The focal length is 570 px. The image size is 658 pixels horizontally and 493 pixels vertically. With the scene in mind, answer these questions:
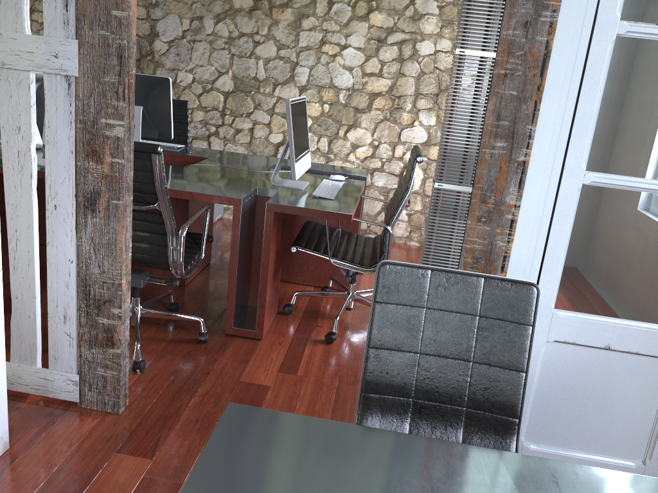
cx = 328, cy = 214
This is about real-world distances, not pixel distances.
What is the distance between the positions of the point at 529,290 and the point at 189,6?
405 cm

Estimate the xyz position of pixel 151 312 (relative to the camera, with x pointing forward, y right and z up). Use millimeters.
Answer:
(2775, -863, -476)

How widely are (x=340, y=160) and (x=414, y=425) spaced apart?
3422mm

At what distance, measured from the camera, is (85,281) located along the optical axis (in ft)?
6.90

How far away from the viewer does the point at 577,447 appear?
1.93 metres

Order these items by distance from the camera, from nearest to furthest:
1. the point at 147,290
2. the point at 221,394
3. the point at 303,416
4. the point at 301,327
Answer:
1. the point at 303,416
2. the point at 221,394
3. the point at 301,327
4. the point at 147,290

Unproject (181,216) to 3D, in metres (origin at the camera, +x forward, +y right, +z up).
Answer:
(3.38, -0.88, -0.01)

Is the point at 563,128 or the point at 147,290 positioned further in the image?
the point at 147,290

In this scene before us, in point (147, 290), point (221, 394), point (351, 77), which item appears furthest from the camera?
point (351, 77)

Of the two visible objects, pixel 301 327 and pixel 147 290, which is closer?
pixel 301 327

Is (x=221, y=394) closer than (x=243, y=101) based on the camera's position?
Yes

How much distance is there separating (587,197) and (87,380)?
1.92 m

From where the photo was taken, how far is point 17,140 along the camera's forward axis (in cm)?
201

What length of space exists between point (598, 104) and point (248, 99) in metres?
3.48

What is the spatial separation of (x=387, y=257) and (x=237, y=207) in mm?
794

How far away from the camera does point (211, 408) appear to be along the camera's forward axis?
7.64 feet

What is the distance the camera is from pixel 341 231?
11.2 feet

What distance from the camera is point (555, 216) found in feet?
5.70

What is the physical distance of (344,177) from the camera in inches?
137

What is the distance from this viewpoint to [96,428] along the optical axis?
84.0 inches

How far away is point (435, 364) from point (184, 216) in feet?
7.29

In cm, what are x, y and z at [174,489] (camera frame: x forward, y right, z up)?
(188, -51, -91)

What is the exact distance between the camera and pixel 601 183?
1706mm
